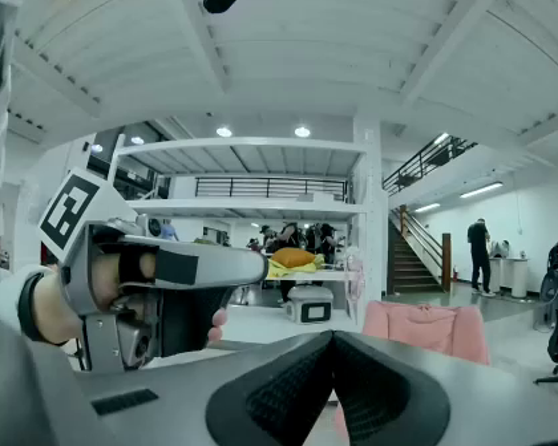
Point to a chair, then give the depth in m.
(x=429, y=332), 0.75 m
